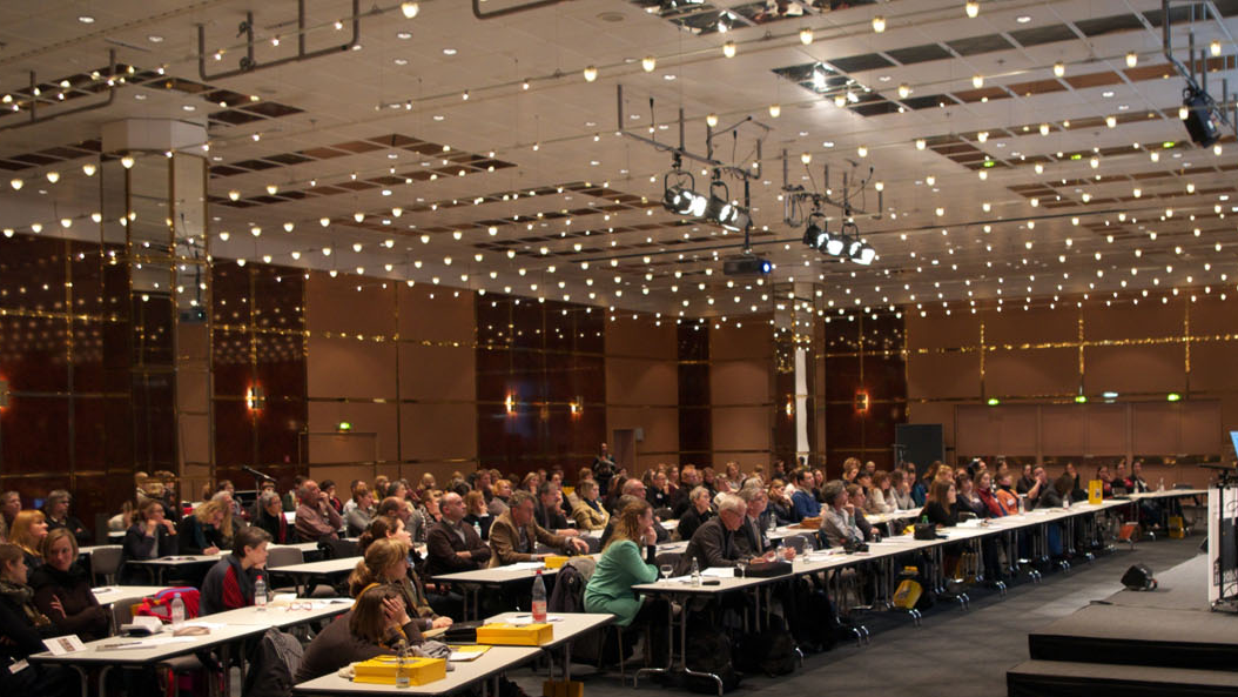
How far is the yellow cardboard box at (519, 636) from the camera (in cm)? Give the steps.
Edges: (476, 634), (553, 634)
Actual size ~ 41.9 cm
Size in the image = 553 - 476 = 77 px
Focal length ~ 1250 px
Distance = focal length * actual size / size in the image = 1250 * 41.9 / 77 = 680.2 cm
